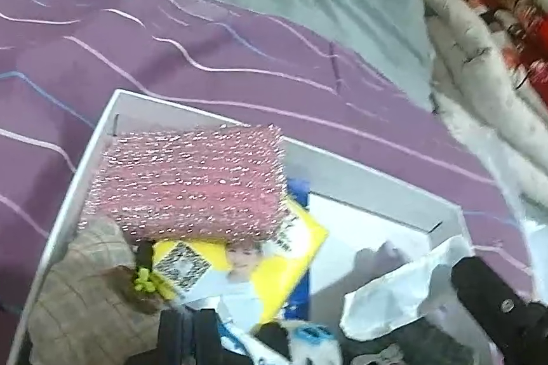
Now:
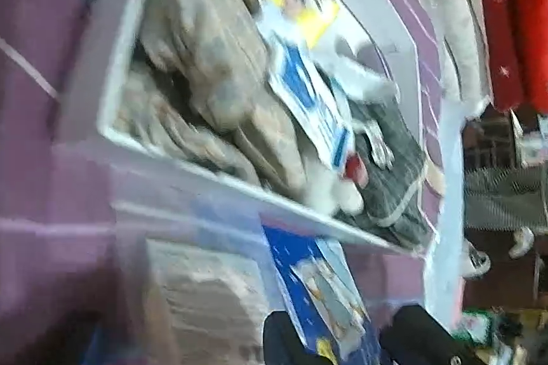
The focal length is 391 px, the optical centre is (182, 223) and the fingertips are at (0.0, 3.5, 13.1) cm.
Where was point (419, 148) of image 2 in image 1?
[461, 347]
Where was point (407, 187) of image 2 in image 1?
out of view
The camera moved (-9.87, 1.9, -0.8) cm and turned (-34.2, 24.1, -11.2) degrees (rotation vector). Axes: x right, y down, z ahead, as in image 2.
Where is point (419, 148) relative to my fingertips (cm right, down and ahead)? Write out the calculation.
Same point in image 1: (461, 347)
Lens distortion: large, but it has little effect on this depth
Without the rotation = (461, 347) rotated by (34.2, -24.1, 11.2) degrees = (253, 132)
Parallax in x = 253 - 419 = -166 px
Pixels from centre = 253 - 182 = 71 px
Depth = (focal length * move right - pixels from centre * move ahead) / parallax = (391 * (-9.87) - 71 * (-0.8)) / (-166) = (-3859.17 - (-56.8)) / (-166) = -3802.37 / (-166) = 22.9 cm
Right of the camera: about 16.2 cm
Down from the camera: about -5.1 cm
From the fingertips = (right, down, depth) - fingertips = (16.2, -5.1, 22.9) - (0.0, 3.5, 13.1) = (16.2, -8.6, 9.8) cm
Is that point where the fingertips would close? no
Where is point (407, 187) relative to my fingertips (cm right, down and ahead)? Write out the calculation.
Same point in image 1: out of view, so can't triangulate
Depth: about 21.4 cm
Right of the camera: about 14.0 cm
Down from the camera: about -2.2 cm
From the fingertips = (right, down, depth) - fingertips = (14.0, -2.2, 21.4) - (0.0, 3.5, 13.1) = (14.0, -5.7, 8.3) cm
Is that point where the fingertips would close? no
